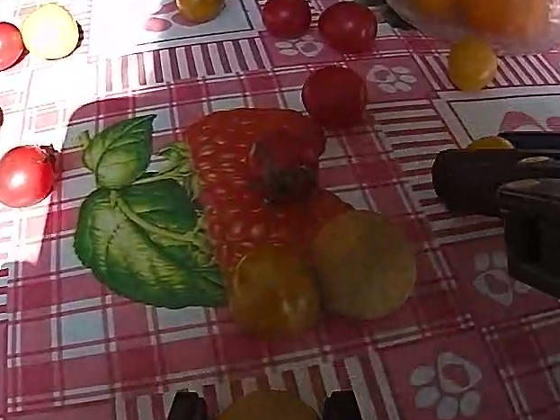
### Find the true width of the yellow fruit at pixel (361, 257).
24 millimetres

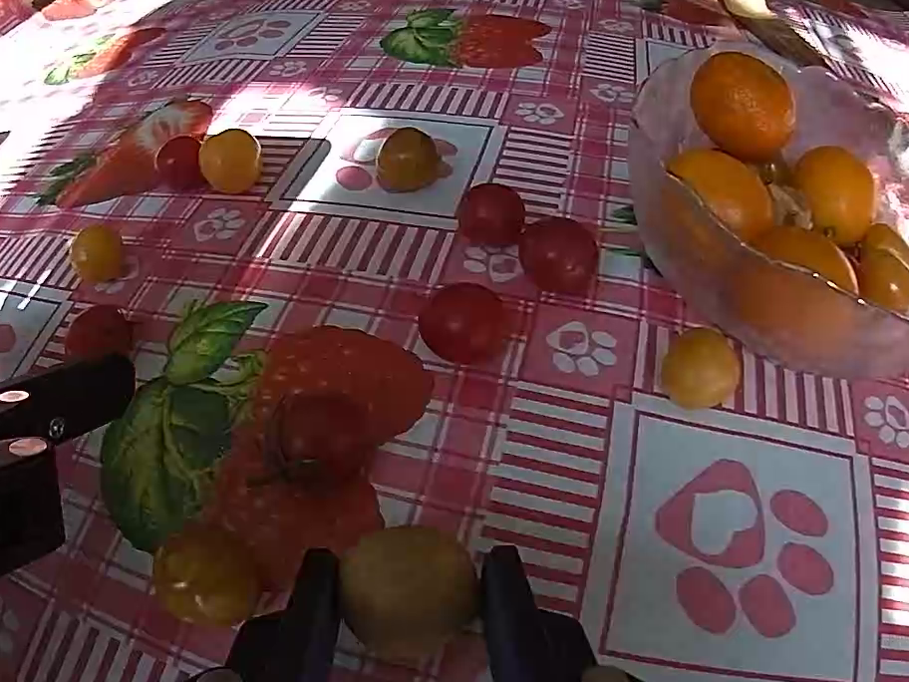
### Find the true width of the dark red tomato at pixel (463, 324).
22 millimetres

